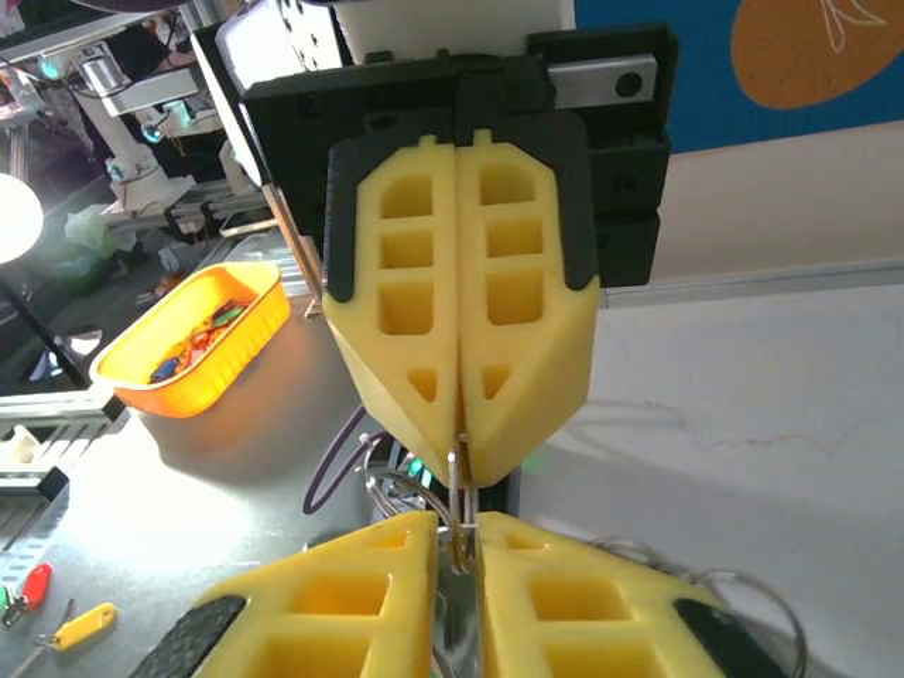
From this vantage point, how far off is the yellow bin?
Depth: 27.2 inches.
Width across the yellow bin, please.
roughly 9.5 inches
